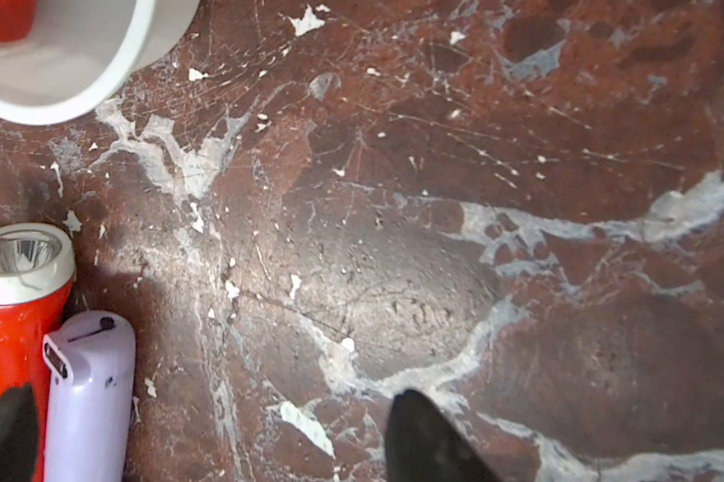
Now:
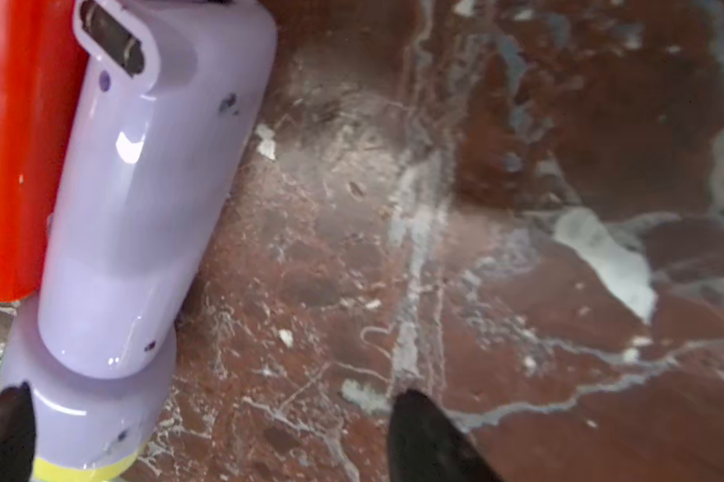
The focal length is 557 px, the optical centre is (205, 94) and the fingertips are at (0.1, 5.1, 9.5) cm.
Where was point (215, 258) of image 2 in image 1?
[141, 460]
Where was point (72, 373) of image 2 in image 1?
out of view
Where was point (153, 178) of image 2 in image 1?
[82, 425]
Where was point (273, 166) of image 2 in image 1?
[156, 400]
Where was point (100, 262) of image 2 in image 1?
[67, 469]
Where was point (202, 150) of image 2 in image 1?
[101, 407]
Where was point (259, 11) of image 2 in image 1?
[127, 327]
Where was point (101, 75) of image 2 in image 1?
[55, 378]
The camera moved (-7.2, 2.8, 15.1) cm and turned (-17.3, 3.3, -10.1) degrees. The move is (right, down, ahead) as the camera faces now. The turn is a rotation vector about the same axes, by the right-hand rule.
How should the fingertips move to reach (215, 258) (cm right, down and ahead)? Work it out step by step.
Match in image 1: (141, 460)
Lens distortion: small
With the camera's turn undone = (141, 460) rotated by (17.3, -3.3, 10.1) degrees = (76, 240)
Parallax in x = 76 - 215 = -139 px
Pixels from centre = 76 - 205 = -129 px
Depth = (focal length × move right - pixels from centre × move ahead) / parallax = (557 × (-7.2) - (-129) × 15.1) / (-139) = (-4010.4 - (-1947.9)) / (-139) = -2062.5 / (-139) = 14.8 cm
Right of the camera ≈ 0.3 cm
Down from the camera ≈ 4.1 cm
Offset = (right, down, depth) - fingertips = (0.3, 4.1, 14.8) - (0.1, 5.1, 9.5) = (0.2, -1.0, 5.3) cm
Between the fingers? no
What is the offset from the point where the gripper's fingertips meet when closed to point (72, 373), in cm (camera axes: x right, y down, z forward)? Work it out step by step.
Match in image 1: out of view, so can't triangulate
Depth ≈ 13.8 cm
Right of the camera ≈ -3.3 cm
Down from the camera ≈ 6.4 cm
Offset = (right, down, depth) - fingertips = (-3.3, 6.4, 13.8) - (0.1, 5.1, 9.5) = (-3.4, 1.3, 4.3) cm
Between the fingers? no
